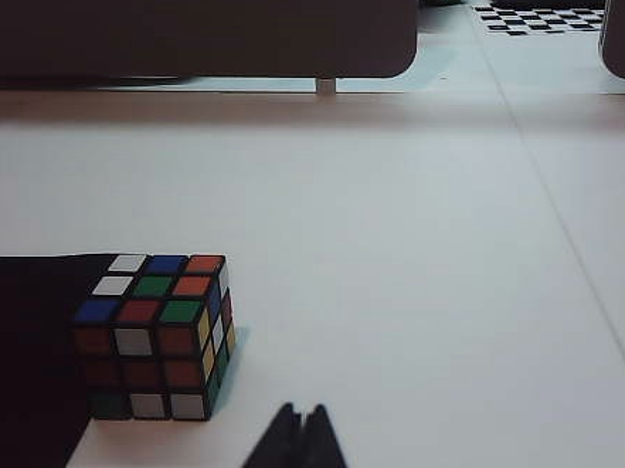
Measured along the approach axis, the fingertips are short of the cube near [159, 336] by 14.4 cm.
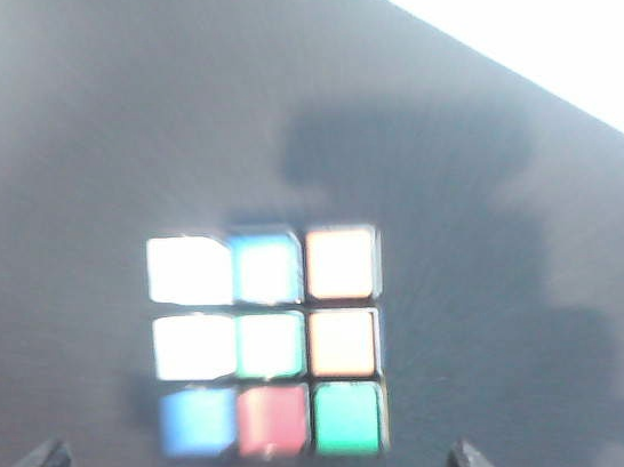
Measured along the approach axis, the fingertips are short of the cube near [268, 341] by 4.4 cm.
